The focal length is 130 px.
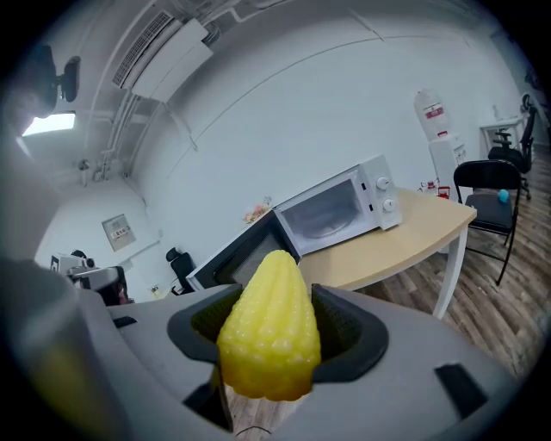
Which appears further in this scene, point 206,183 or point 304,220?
point 206,183

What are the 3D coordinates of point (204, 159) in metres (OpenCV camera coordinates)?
(-0.850, -0.726, 1.356)

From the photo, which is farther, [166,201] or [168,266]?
[168,266]

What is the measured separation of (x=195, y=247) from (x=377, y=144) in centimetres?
260.7

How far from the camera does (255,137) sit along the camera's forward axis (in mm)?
1167

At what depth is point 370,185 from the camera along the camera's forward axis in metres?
0.347

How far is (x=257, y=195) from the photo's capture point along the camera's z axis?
4.375ft

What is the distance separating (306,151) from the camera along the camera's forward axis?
43.59 inches

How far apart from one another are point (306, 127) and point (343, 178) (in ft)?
3.215

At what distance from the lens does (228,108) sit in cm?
112.6

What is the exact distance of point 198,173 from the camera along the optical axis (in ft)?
4.675

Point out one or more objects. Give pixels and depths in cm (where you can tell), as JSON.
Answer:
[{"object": "yellow corn cob", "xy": [269, 327]}, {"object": "white microwave", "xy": [337, 208], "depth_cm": 67.1}]

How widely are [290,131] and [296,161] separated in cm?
29.9

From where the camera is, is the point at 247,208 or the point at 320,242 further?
the point at 247,208

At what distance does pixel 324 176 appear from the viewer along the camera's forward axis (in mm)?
1143

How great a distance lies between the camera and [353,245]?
0.428 meters

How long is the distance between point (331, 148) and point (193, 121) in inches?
66.26

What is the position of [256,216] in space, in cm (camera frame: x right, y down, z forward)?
(-10.1, -2.1, 66.1)
